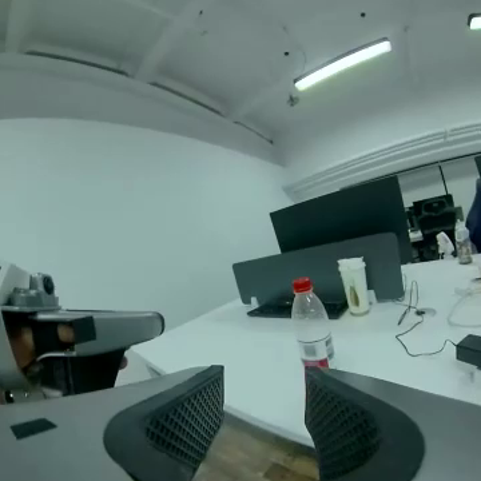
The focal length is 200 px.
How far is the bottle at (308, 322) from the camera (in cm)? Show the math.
Real size ≈ 6.0 cm
Edges: (292, 326), (328, 319)
Size in pixels = √((328 − 292)² + (326 − 319)²) = 37 px
Distance from the camera = focal length × real size / size in pixels = 200 × 6.0 / 37 = 32.4 cm
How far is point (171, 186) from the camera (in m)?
1.729
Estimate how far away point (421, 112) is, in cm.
204.5
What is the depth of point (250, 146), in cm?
283.1
